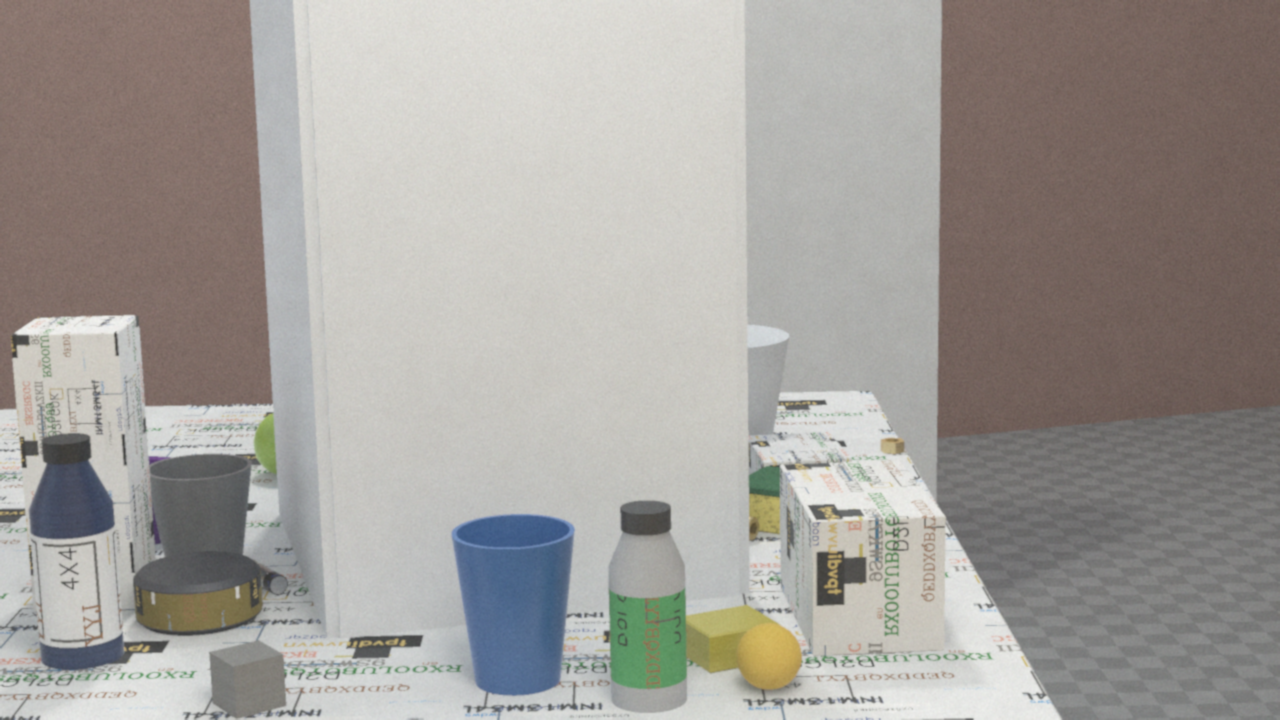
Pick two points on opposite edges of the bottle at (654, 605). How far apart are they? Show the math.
Physical size ≈ 4.5 cm
Edges: (609, 607), (685, 605)
Apparent size = sqrt((685 - 609)^2 + (607 - 605)^2) = 76 px
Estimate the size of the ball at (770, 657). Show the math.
Physical size ≈ 3.9 cm
Edges: (746, 633), (792, 679)
Apparent size = sqrt((792 - 746)^2 + (679 - 633)^2) = 65 px
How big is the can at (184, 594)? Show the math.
Physical size ≈ 8.4 cm
Edges: (134, 598), (261, 588)
Apparent size = sqrt((261 - 134)^2 + (598 - 588)^2) = 127 px
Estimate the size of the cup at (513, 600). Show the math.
Physical size ≈ 11.4 cm
Edges: (513, 514), (513, 695)
Apparent size = 695 - 514 = 181 px
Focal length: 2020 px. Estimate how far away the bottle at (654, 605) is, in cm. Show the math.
Distance from the camera = focal length * physical size / apparent size = 2020 * 4.5 / 76 = 119.6 cm
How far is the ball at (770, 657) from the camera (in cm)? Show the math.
Distance from the camera = focal length * physical size / apparent size = 2020 * 3.9 / 65 = 121.2 cm
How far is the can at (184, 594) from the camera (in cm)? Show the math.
Distance from the camera = focal length * physical size / apparent size = 2020 * 8.4 / 127 = 133.6 cm
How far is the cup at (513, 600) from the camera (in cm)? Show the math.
Distance from the camera = focal length * physical size / apparent size = 2020 * 11.4 / 181 = 127.2 cm
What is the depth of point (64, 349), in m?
1.356
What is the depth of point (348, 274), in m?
1.284
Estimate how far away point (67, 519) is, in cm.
126.1
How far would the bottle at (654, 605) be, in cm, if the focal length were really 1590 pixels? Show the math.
Distance from the camera = focal length * physical size / apparent size = 1590 * 4.5 / 76 = 94.1 cm
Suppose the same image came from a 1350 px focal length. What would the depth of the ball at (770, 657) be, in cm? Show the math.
Distance from the camera = focal length * physical size / apparent size = 1350 * 3.9 / 65 = 81.0 cm
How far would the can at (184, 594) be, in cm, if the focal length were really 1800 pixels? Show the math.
Distance from the camera = focal length * physical size / apparent size = 1800 * 8.4 / 127 = 119.1 cm
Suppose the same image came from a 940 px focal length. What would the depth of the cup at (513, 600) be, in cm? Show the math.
Distance from the camera = focal length * physical size / apparent size = 940 * 11.4 / 181 = 59.2 cm
